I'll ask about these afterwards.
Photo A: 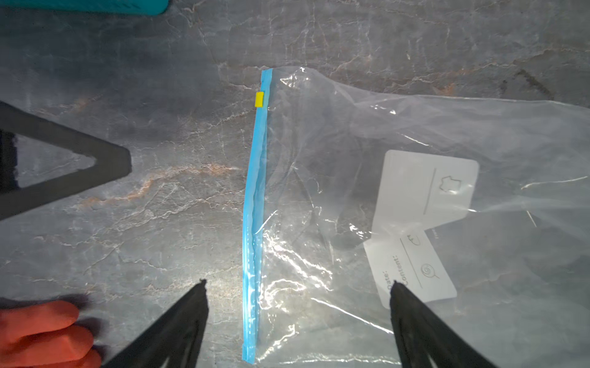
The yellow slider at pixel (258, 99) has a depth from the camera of 8 inches.
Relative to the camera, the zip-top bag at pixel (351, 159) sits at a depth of 8 inches.
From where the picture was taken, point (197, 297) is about 3 inches away.
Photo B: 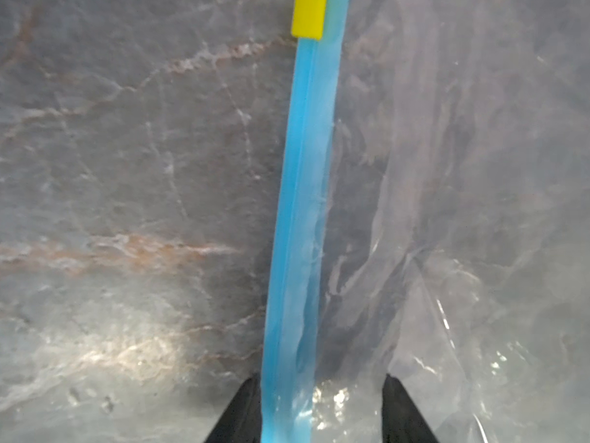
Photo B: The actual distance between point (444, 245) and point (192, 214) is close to 3 inches.
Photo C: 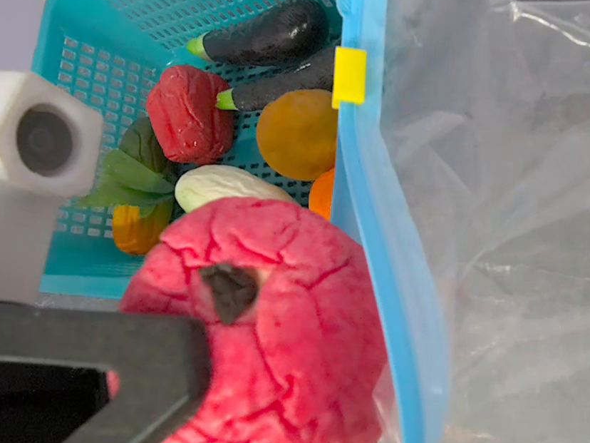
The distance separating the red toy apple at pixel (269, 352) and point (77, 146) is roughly 5 inches.
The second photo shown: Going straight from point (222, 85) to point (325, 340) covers 3 inches.
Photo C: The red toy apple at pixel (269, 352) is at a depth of 4 inches.
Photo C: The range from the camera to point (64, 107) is 7 inches.
